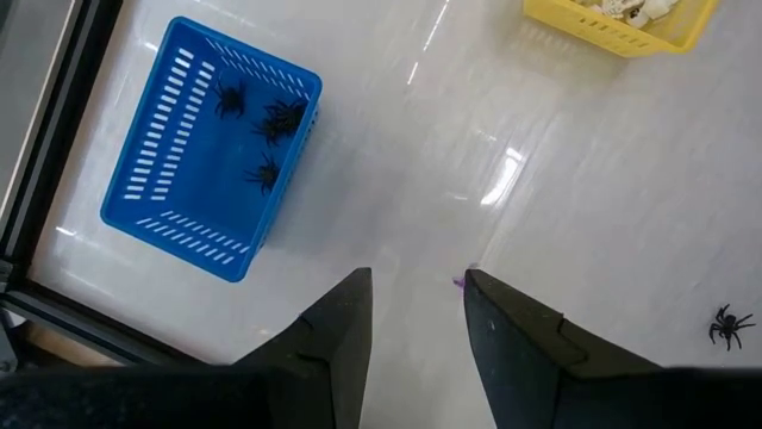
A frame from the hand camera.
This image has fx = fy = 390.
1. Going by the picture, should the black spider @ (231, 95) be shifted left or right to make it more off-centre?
left
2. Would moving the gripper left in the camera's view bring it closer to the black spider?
yes
